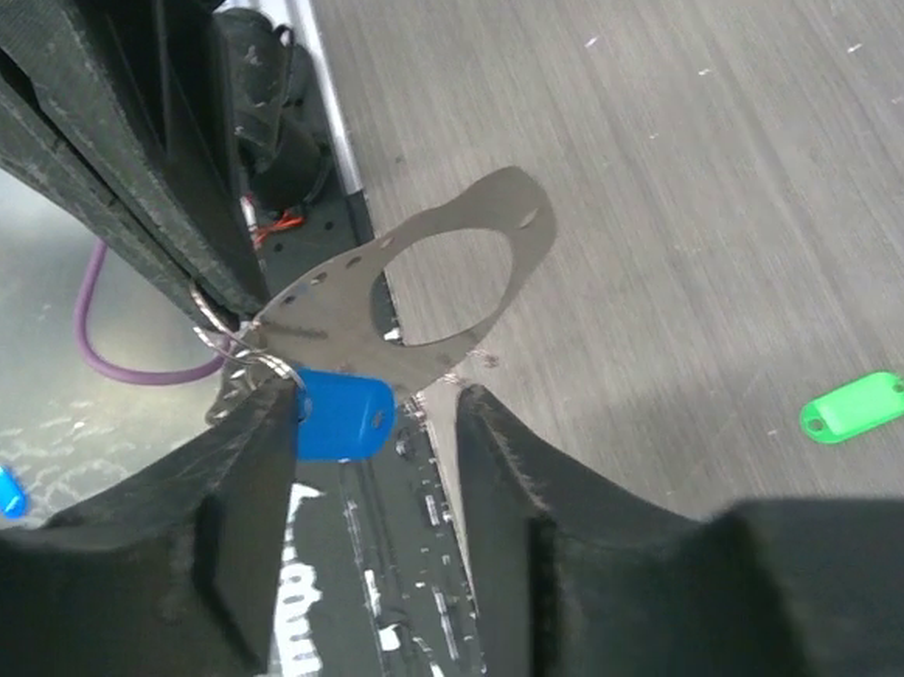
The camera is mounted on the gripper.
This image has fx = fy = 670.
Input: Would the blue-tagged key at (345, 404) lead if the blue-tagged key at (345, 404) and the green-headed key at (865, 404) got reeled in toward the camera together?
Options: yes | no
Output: yes
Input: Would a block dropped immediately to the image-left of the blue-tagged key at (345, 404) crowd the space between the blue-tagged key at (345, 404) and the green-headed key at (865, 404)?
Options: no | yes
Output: no
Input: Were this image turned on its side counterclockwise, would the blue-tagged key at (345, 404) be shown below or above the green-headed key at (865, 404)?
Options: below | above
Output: below
